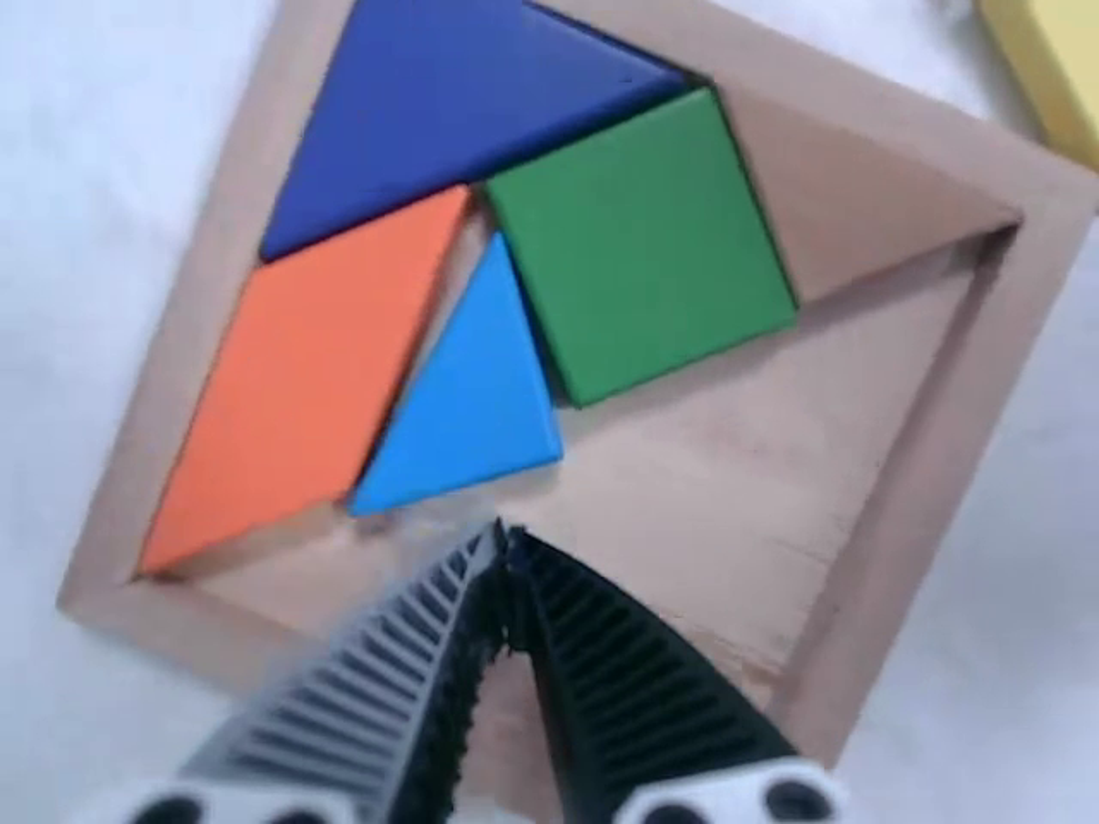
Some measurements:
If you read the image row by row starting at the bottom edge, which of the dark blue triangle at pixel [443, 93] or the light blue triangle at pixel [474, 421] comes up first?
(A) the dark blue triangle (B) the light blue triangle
(B)
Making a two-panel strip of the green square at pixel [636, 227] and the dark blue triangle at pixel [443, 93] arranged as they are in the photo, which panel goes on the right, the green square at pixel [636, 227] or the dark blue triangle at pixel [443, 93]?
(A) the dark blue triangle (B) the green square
(B)
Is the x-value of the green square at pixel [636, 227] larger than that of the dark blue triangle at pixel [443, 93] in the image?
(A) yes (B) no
(A)
